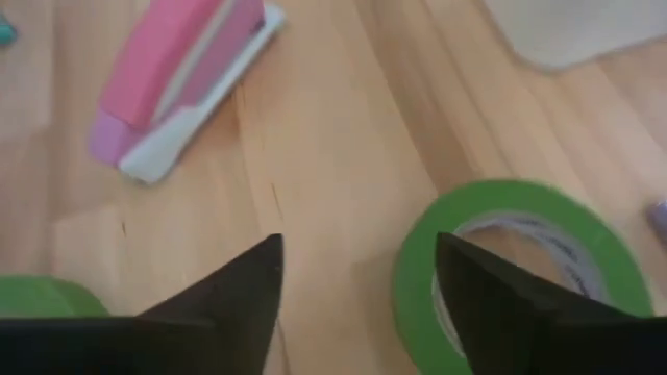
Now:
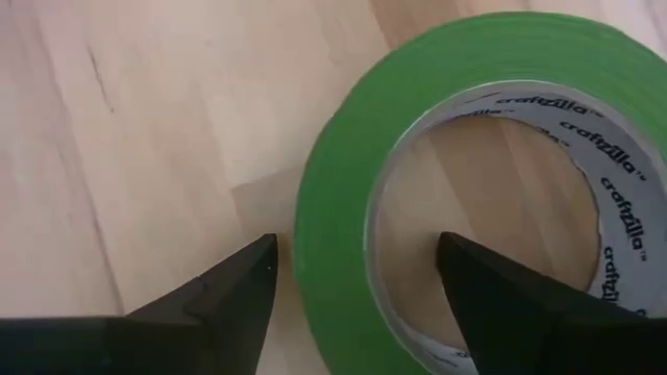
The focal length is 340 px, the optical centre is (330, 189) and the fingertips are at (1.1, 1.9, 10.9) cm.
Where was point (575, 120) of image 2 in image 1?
[542, 231]
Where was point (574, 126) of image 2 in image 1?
[543, 235]
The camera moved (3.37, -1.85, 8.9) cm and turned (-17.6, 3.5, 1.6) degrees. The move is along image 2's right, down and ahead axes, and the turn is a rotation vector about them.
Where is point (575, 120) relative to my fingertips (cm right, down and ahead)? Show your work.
Match in image 1: (542, 231)
Lens distortion: small
Without the rotation = (542, 231) rotated by (17.6, -3.5, -1.6) degrees = (516, 120)
Shift in x = 516 - 575 = -59 px
Pixels from centre = 516 - 330 = 186 px
Depth = (focal length * move right - pixels from centre * move ahead) / shift = (340 * 3.37 - 186 * 8.9) / (-59) = (1145.8 - 1655.4) / (-59) = -509.6 / (-59) = 8.6 cm
Right of the camera = (x - centre x) * depth / focal length = (575 - 330) * 8.6 / 340 = 6.2 cm
Down from the camera = (y - centre y) * depth / focal length = (120 - 189) * 8.6 / 340 = -1.7 cm
From the fingertips = (right, down, depth) - fingertips = (6.2, -1.7, 8.6) - (1.1, 1.9, 10.9) = (5.1, -3.6, -2.3) cm
Is that point where the fingertips would close? no
